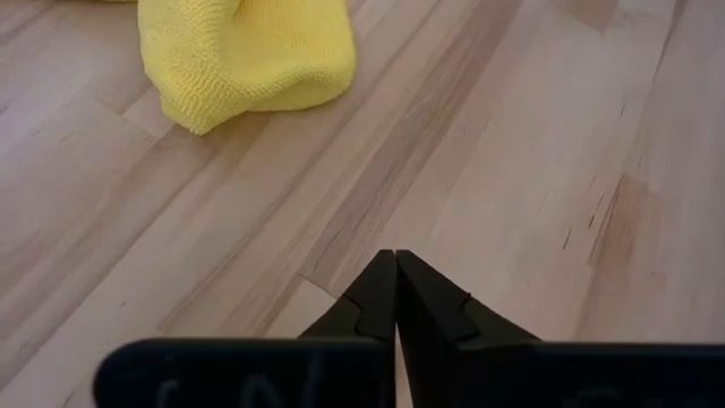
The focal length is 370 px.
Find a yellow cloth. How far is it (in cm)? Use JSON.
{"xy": [242, 56], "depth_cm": 16.7}
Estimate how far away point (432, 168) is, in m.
0.204
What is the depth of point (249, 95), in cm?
15.7
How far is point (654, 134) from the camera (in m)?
0.245
